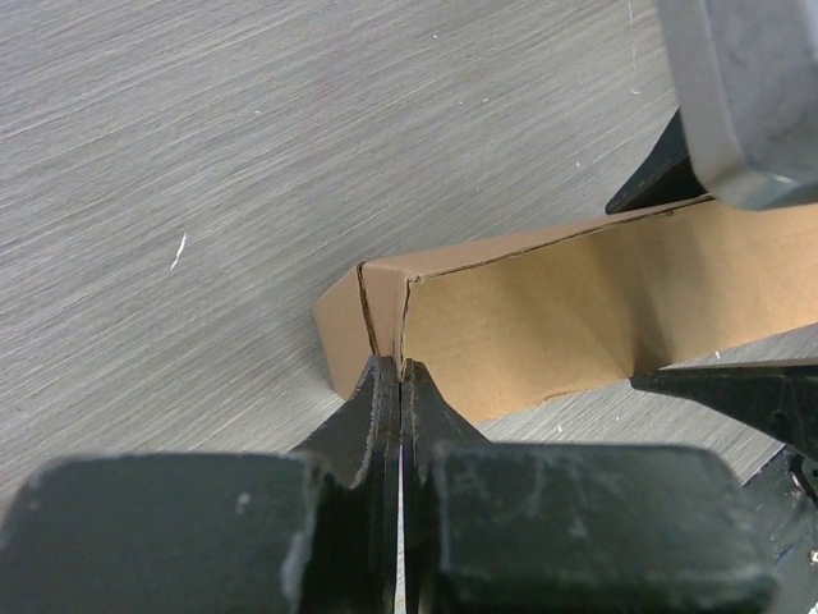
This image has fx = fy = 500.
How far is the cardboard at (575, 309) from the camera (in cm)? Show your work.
Actual size ≈ 5.7 cm
Endpoints: (560, 228), (590, 388)
Apparent size = √((590 − 560)² + (388 − 228)²) = 163 px
Depth = focal length × actual size ÷ apparent size = 500 × 5.7 ÷ 163 = 17.5 cm
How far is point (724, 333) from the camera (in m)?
0.19
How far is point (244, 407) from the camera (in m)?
0.32
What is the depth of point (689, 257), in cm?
18.1
